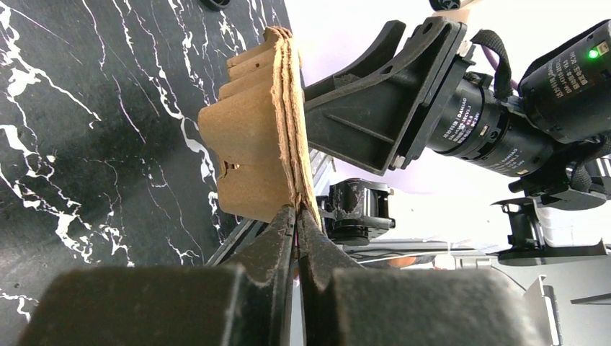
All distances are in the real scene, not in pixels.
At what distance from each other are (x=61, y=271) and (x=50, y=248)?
16 millimetres

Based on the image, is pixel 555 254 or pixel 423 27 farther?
pixel 555 254

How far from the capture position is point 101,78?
0.724 ft

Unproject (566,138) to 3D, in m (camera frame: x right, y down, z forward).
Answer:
(0.182, -0.025, 0.210)

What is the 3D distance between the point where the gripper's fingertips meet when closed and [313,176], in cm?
48.0

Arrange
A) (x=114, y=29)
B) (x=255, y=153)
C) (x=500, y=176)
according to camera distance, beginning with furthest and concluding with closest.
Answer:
(x=500, y=176), (x=114, y=29), (x=255, y=153)

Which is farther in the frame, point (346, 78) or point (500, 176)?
point (500, 176)

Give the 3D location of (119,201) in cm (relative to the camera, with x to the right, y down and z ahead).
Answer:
(-13.0, 1.8, 22.4)

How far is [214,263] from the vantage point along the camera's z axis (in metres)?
0.314

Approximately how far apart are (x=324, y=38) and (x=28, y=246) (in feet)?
1.913

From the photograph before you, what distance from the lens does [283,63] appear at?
13.9cm

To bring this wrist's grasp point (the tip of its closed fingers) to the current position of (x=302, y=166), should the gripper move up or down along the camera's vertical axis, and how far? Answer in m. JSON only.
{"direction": "up", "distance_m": 0.022}

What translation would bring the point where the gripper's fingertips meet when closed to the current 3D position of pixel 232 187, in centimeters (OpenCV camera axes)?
(-3.5, -1.1, 2.1)

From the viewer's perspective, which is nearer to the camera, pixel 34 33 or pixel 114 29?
pixel 34 33

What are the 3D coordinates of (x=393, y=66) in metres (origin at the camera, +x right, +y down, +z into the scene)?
(0.056, -0.066, 0.187)

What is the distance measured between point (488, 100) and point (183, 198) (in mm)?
260

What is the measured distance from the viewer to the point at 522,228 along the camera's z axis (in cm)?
44.5

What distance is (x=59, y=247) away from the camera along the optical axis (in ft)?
0.603

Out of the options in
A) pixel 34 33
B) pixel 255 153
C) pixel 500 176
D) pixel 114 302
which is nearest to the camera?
pixel 114 302

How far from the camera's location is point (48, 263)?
0.583ft

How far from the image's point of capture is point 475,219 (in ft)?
1.450

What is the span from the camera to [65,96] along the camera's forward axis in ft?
0.642

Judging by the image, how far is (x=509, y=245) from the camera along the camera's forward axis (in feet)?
1.437

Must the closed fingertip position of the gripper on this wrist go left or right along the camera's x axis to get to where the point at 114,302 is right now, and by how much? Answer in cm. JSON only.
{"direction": "left", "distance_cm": 1.6}

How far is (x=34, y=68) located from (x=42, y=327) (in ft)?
0.706

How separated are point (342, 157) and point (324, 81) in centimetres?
7.1

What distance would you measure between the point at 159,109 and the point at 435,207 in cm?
37.0
